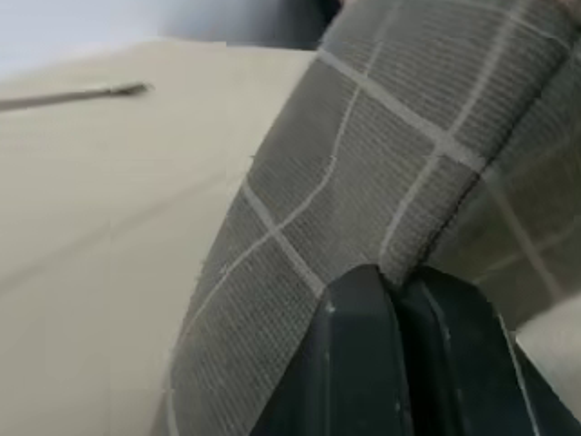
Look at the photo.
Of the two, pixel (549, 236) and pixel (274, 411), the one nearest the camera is pixel (274, 411).
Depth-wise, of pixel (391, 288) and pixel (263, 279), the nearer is pixel (391, 288).
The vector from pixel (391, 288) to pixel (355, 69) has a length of 5 centimetres.
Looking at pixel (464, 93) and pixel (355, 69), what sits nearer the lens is pixel (464, 93).
